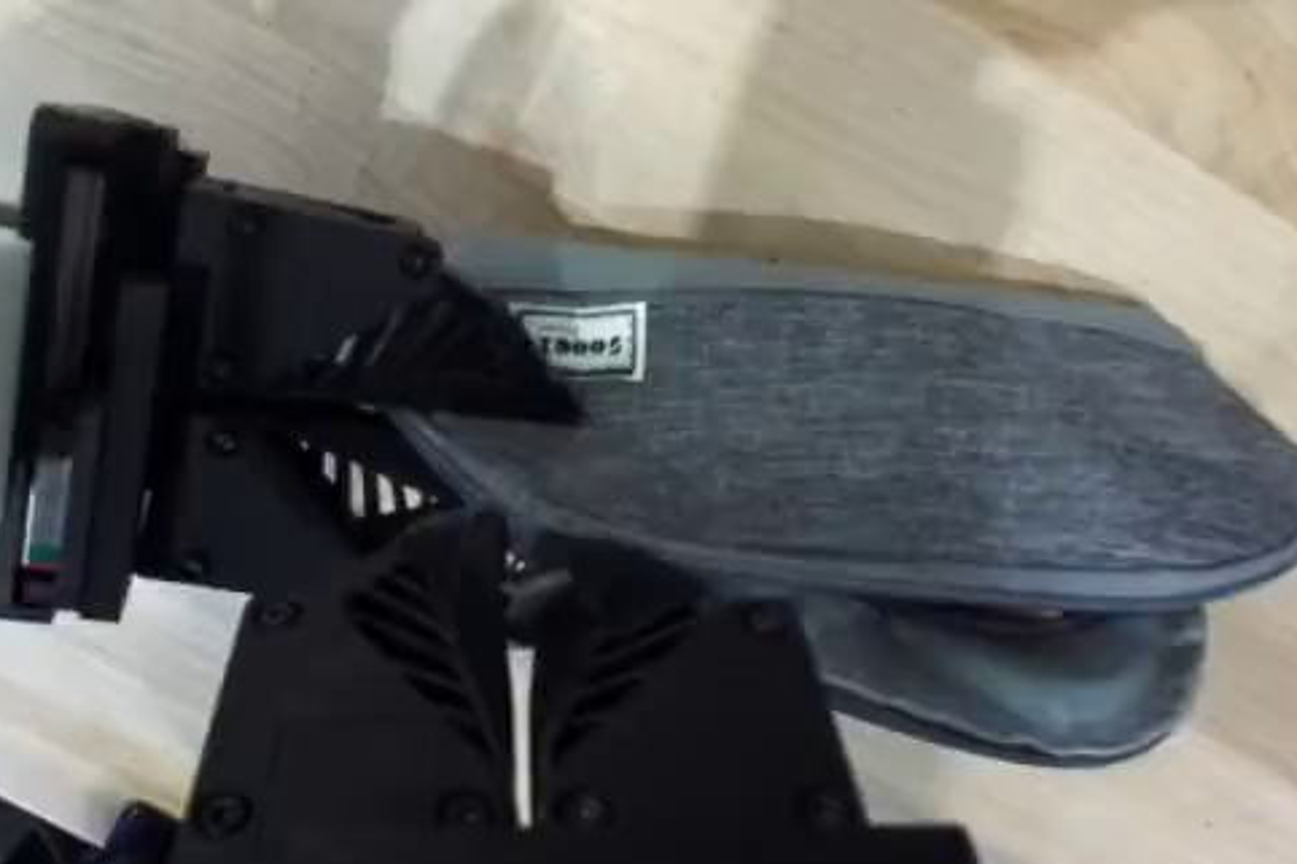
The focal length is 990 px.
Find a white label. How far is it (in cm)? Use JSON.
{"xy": [590, 337], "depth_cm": 24.8}
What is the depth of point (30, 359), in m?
0.18
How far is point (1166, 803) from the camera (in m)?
0.34
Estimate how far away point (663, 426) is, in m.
0.24
